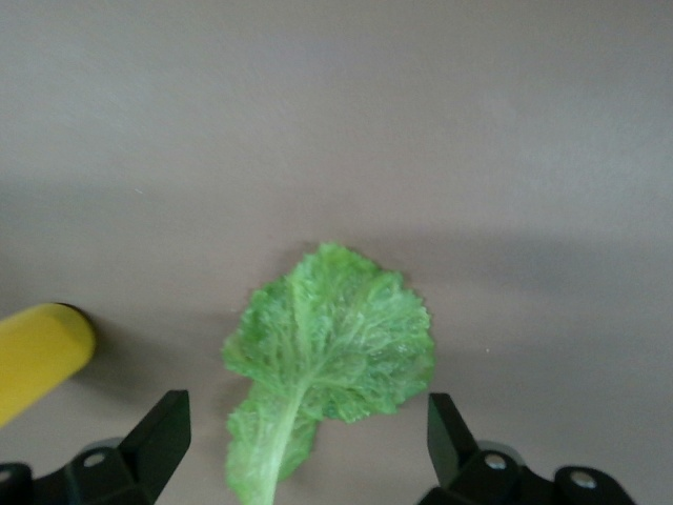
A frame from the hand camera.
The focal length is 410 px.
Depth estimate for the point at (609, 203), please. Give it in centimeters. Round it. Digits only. 24
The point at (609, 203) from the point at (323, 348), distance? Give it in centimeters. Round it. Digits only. 19
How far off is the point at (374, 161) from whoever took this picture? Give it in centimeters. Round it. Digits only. 24
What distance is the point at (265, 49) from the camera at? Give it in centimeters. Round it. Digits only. 23
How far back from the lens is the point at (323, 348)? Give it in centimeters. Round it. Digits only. 24
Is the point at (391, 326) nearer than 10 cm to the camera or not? no
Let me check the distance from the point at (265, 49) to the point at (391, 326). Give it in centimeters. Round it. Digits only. 17
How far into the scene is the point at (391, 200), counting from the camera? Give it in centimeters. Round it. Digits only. 24
